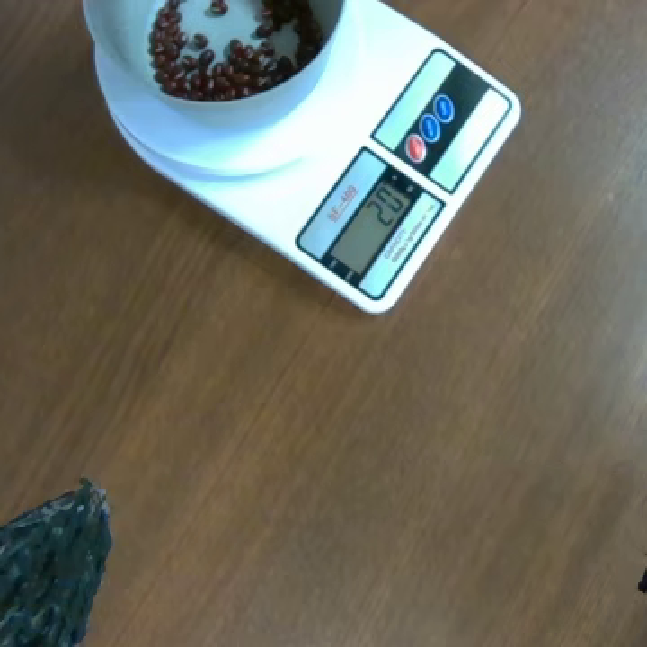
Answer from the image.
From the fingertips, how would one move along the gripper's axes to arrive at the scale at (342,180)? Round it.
0.03 m to the left; 0.00 m up; 0.25 m forward
